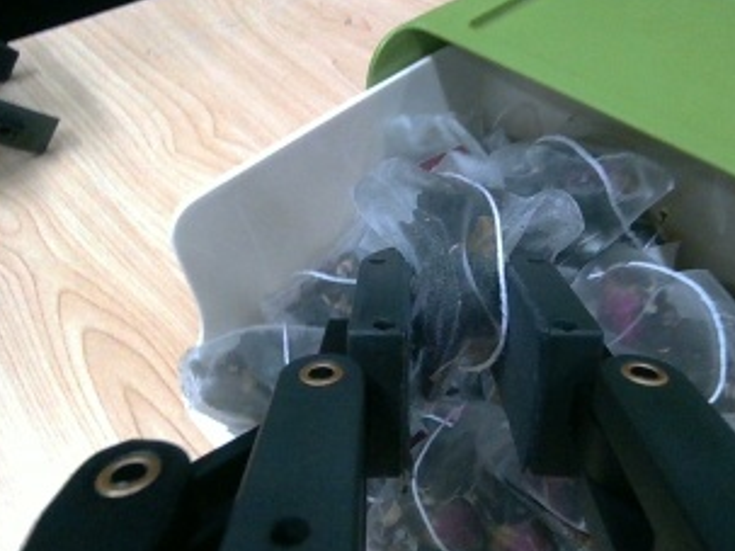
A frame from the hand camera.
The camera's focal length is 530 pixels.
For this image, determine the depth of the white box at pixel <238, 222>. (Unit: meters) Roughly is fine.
Roughly 0.15 meters.
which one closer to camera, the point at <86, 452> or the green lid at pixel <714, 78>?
It's the green lid at pixel <714, 78>.
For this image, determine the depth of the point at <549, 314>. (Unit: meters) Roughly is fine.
0.08 meters.
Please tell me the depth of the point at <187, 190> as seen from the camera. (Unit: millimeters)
About 299 millimeters.
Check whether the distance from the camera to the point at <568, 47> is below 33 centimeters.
Yes
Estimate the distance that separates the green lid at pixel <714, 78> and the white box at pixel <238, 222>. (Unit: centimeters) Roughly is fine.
About 14 centimeters, straight-line.
